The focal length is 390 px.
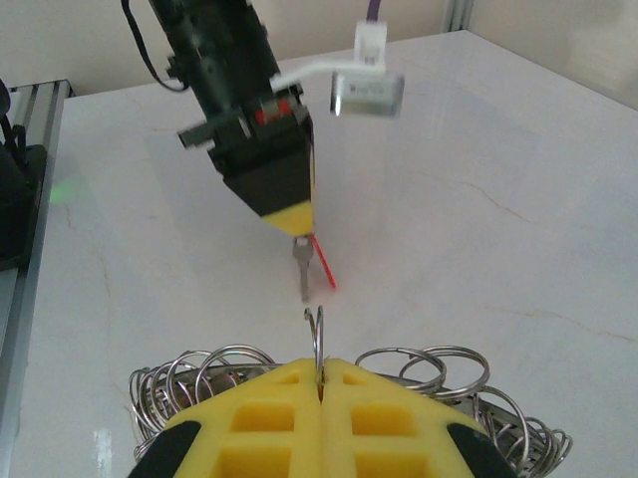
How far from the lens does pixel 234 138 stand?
217 millimetres

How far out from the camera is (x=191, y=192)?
15.81 inches

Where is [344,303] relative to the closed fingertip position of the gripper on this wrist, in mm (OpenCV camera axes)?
(20, 15, 206)

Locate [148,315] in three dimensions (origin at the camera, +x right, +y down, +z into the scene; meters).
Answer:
(-0.128, 0.058, 0.295)

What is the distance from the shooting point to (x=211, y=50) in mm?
217

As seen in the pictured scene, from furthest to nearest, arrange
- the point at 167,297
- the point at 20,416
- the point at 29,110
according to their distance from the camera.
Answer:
the point at 29,110
the point at 167,297
the point at 20,416

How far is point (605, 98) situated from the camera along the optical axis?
0.528 m

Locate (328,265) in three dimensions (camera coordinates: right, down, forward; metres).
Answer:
(0.010, 0.022, 0.327)

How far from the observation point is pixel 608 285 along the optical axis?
305mm

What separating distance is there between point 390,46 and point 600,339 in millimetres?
580

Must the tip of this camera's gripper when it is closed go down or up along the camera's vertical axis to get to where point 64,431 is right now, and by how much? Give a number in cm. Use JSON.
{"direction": "down", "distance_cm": 8.4}

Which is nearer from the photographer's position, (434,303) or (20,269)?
(434,303)

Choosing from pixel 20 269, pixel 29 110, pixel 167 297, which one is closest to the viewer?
pixel 167 297

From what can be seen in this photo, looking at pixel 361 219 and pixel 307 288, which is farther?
pixel 361 219

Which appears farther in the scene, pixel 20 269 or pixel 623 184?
pixel 623 184

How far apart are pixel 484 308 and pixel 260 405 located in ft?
0.855

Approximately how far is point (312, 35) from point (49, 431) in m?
0.690

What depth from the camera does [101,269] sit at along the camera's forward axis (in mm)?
329

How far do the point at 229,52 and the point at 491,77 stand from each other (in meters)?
0.500

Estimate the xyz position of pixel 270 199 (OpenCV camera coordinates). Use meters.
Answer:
(-0.030, -0.026, 0.256)

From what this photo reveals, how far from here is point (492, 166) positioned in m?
0.420

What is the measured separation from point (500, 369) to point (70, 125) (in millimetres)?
560

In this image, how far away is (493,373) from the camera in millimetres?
257

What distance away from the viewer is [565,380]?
25.2cm

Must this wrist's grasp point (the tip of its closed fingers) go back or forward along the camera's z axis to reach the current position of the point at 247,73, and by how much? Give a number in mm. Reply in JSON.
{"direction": "forward", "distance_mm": 129}

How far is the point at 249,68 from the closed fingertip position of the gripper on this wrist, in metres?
0.188

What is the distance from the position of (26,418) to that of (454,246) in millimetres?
333
